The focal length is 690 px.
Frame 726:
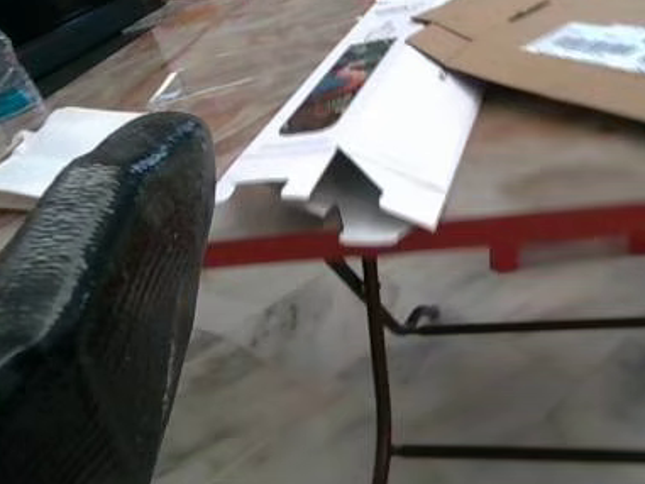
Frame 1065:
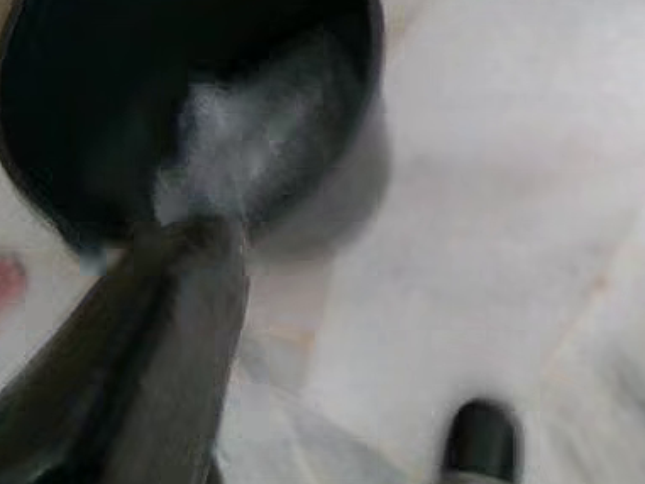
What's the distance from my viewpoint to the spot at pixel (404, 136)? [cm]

Estimated at 69.6 cm.

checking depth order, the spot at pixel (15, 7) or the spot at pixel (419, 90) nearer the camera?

The spot at pixel (15, 7) sits closer.

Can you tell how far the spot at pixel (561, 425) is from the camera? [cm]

The spot at pixel (561, 425) sits about 62.2 cm away.

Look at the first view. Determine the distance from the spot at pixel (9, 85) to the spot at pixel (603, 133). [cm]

The distance is about 47.8 cm.

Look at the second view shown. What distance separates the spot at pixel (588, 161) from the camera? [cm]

I'd estimate 64.6 cm.

